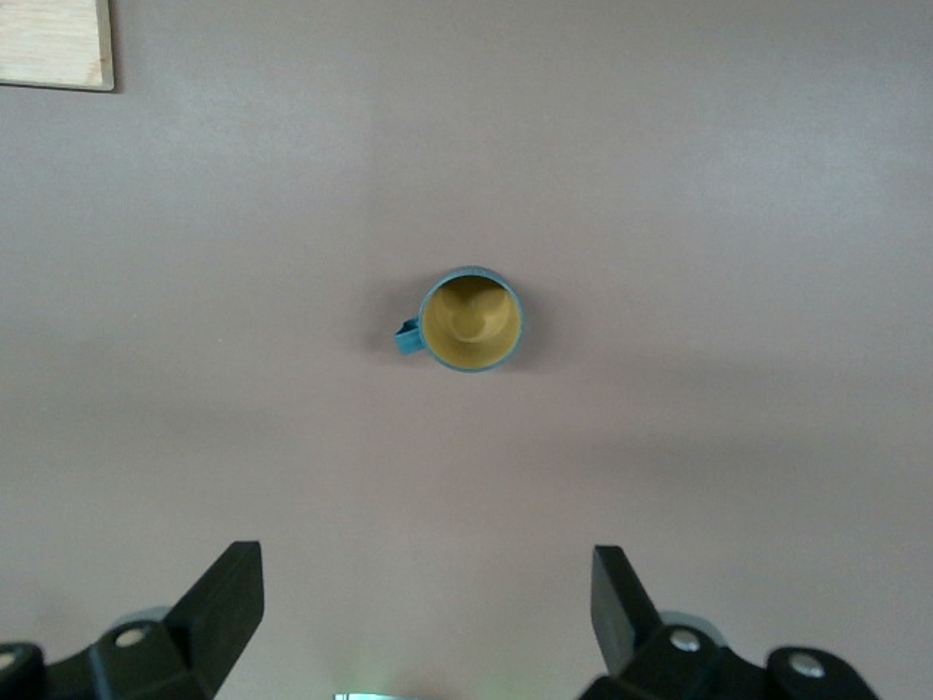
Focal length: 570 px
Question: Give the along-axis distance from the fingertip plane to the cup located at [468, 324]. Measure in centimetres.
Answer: The along-axis distance from the fingertips to the cup located at [468, 324] works out to 38.3 centimetres.

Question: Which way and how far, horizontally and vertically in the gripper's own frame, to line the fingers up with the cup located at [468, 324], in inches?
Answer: To line the gripper up with the cup located at [468, 324] in its own frame, it should move 0.5 inches to the right and 1.7 inches up.

